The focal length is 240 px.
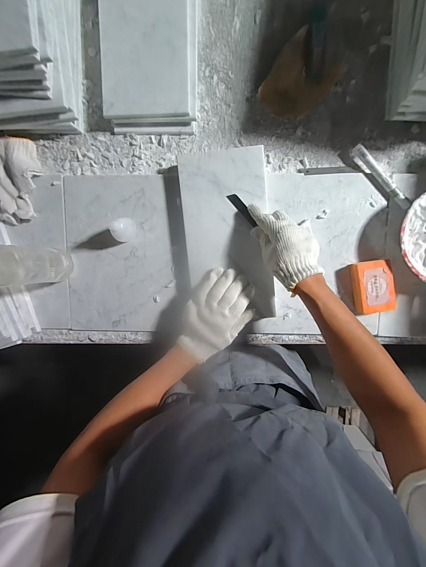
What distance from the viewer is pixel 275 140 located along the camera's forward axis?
44.9cm

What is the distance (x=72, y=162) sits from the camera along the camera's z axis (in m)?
0.47

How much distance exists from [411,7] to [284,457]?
680 millimetres

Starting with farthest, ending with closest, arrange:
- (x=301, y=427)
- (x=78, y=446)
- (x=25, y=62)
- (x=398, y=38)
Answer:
(x=398, y=38), (x=25, y=62), (x=78, y=446), (x=301, y=427)

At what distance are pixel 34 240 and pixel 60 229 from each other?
0.06 metres

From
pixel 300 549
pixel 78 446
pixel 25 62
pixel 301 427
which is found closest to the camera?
pixel 300 549

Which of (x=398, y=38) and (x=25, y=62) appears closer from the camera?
(x=25, y=62)

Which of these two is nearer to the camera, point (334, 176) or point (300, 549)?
point (300, 549)

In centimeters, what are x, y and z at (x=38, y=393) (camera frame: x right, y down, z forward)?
(-114.8, 72.6, 156.9)

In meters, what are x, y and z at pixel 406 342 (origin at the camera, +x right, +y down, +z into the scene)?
(0.387, 0.117, 0.476)

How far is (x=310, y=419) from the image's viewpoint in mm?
238

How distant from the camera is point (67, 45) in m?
0.41

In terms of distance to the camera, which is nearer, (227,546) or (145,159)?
(227,546)

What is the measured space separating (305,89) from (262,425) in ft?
1.80

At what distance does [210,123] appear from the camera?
45.2 cm

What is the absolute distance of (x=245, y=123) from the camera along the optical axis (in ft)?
1.47

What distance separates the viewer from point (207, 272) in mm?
427

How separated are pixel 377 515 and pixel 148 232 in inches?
18.16

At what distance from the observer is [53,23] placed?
1.211ft

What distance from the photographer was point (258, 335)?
484 millimetres

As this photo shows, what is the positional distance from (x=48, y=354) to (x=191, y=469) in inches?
71.18

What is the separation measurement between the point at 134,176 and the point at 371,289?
483 mm

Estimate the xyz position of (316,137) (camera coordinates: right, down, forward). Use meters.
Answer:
(0.194, -0.274, 0.448)
